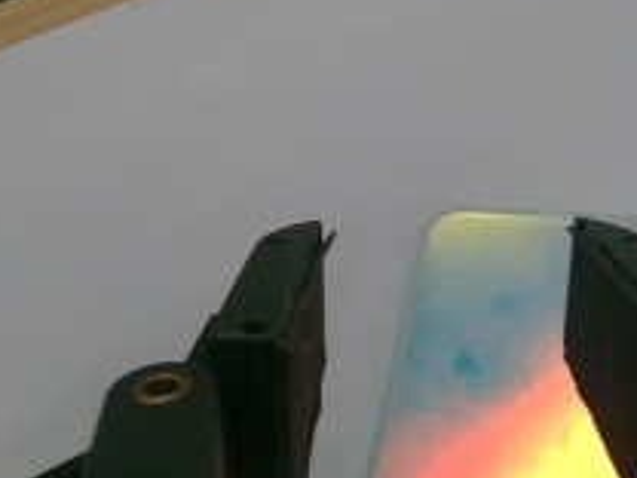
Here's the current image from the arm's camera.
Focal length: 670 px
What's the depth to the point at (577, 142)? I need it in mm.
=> 219 mm, roughly.
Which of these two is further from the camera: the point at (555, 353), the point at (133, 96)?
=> The point at (133, 96).
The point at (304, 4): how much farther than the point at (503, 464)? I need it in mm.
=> Close to 149 mm.
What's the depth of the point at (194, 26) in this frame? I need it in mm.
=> Estimated at 307 mm.
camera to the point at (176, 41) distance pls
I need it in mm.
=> Around 301 mm.
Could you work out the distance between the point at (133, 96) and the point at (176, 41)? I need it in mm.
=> 38 mm or so.
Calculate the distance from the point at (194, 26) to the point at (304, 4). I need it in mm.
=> ~51 mm
